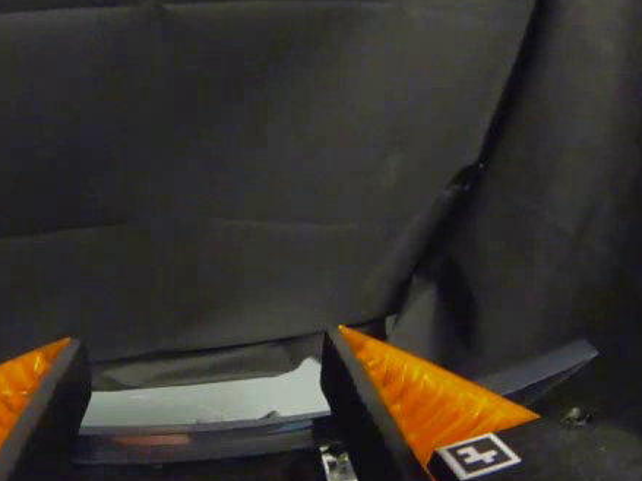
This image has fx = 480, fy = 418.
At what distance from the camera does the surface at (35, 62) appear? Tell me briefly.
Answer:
The surface at (35, 62) sits 394 millimeters from the camera.
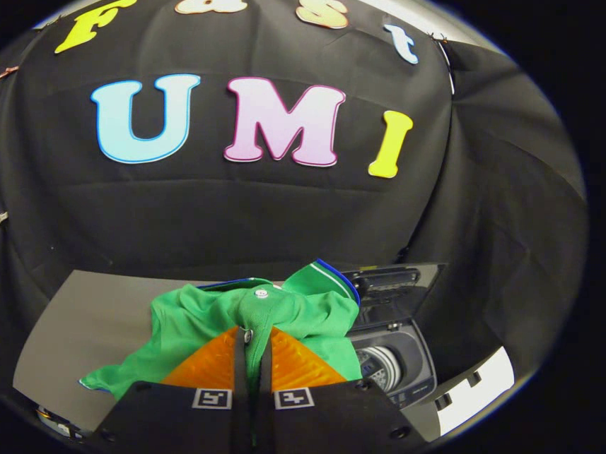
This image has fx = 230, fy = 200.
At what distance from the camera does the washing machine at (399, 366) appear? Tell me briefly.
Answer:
The washing machine at (399, 366) sits 507 millimeters from the camera.
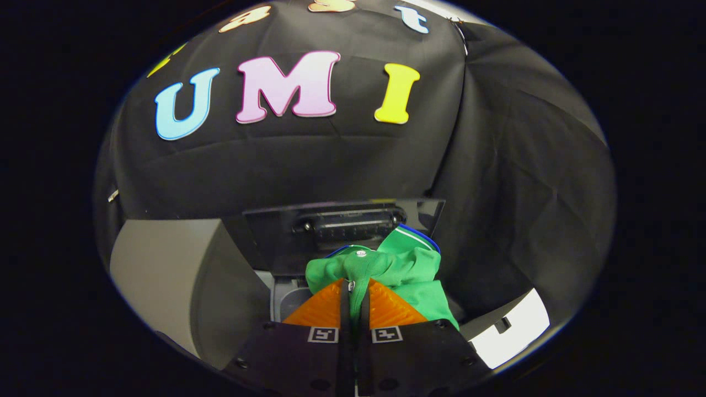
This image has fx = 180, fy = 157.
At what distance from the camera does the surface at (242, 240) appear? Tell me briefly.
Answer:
The surface at (242, 240) sits 753 millimeters from the camera.
